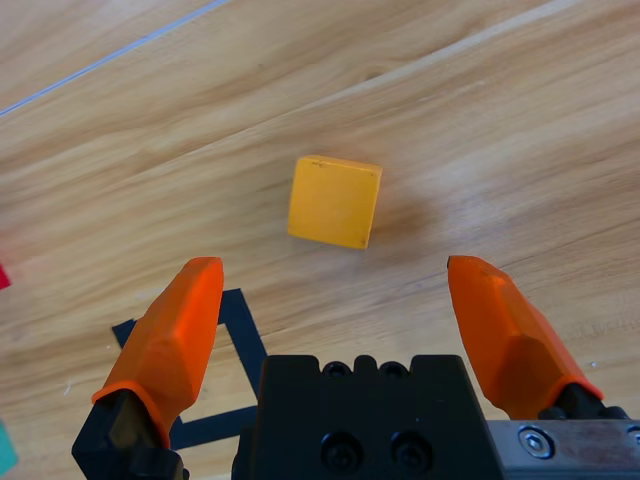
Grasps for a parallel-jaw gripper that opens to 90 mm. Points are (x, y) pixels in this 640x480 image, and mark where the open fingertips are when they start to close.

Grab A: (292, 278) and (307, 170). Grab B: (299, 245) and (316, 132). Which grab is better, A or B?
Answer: B

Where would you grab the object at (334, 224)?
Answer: [[283, 186], [396, 207]]

